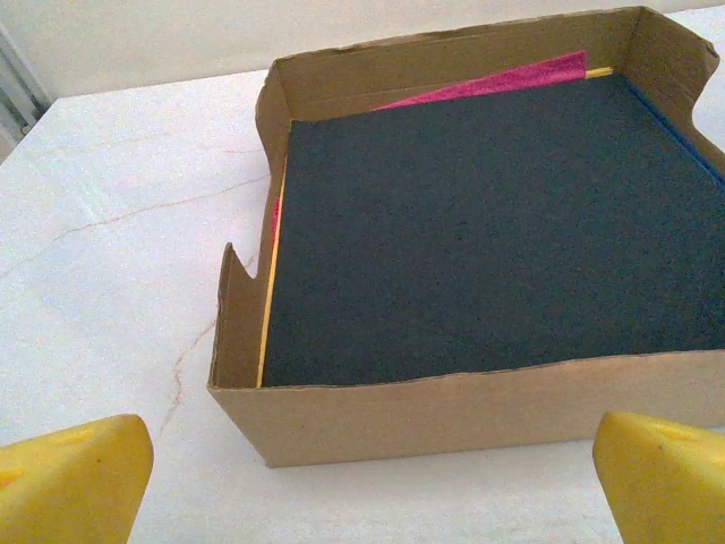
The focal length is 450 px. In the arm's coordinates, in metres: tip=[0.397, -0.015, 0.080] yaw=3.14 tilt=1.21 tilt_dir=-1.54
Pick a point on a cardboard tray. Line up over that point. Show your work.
Cardboard tray: at (453, 414)
Where the gripper would land: (390, 523)
Offset right in the picture ~ 0.021 m
Offset up in the picture ~ 0.018 m
Picture right, in the arm's axes = (cos(yaw), sin(yaw)) = (cos(3.14), sin(3.14)) = (-1.000, 0.002)
Picture up, in the arm's axes = (-sin(yaw), cos(yaw)) = (-0.002, -1.000)
Move = offset right * picture right + offset up * picture up = 0.021 * (-1.000, 0.002) + 0.018 * (-0.002, -1.000) = (-0.021, -0.018) m
Target = tip + move = (0.397, -0.015) + (-0.021, -0.018) = (0.376, -0.033) m
Length of the move = sqrt((-0.021)**2 + (-0.018)**2) = 0.028 m
Lined up to begin with (within 0.02 m)? 0.028 >= 0.02, so no
